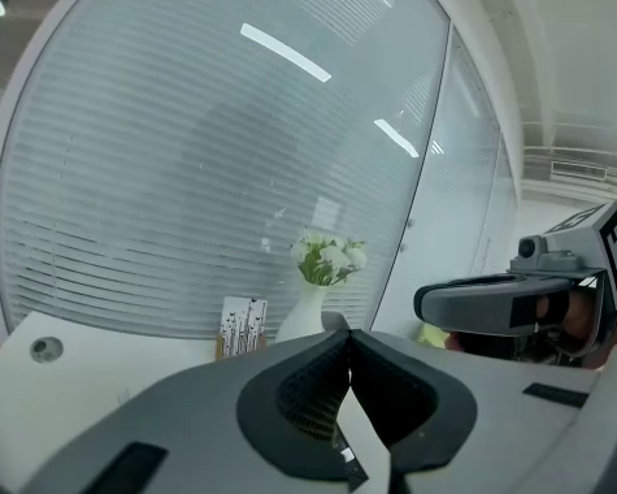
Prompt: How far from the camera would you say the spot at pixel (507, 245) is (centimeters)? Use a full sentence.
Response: From the lens, the spot at pixel (507, 245) is about 196 centimeters away.

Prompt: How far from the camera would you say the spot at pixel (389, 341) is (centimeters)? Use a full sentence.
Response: The depth of the spot at pixel (389, 341) is 9 centimeters.

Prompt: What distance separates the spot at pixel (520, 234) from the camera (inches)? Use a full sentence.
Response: In this image, the depth of the spot at pixel (520, 234) is roughly 79 inches.

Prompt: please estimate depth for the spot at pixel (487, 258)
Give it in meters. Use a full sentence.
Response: The distance from the camera to the spot at pixel (487, 258) is 1.41 meters.

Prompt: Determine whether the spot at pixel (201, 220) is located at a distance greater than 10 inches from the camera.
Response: Yes

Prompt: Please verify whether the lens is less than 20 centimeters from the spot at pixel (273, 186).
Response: No

